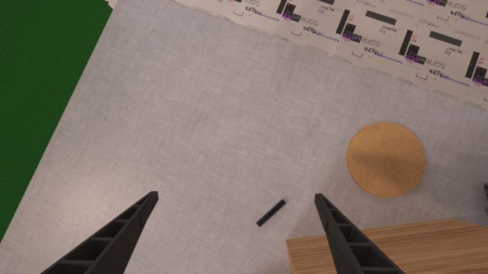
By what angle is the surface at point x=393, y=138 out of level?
Roughly 0 deg
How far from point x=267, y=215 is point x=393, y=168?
Roughly 0.169 m
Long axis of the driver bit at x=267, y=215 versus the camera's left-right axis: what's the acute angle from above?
Roughly 42 deg
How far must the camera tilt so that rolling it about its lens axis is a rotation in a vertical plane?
Roughly 81 deg
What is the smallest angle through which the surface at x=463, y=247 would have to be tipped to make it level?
Roughly 90 deg
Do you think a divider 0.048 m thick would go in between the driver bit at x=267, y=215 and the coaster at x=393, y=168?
Yes
